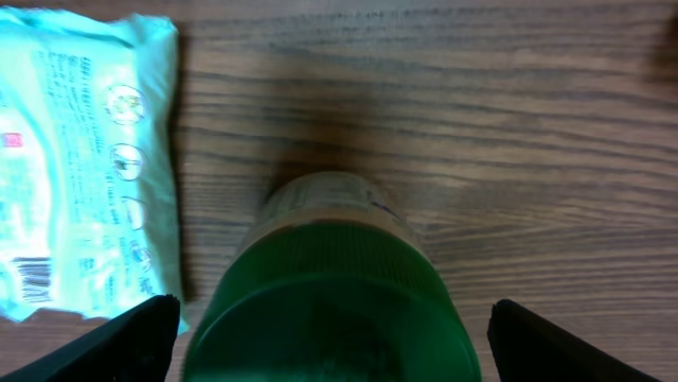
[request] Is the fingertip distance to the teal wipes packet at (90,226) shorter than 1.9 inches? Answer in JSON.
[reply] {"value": false}
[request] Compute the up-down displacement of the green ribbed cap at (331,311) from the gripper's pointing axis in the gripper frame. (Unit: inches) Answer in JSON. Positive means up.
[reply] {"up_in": 1.0}
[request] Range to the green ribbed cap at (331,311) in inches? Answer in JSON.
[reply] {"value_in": 2.5}
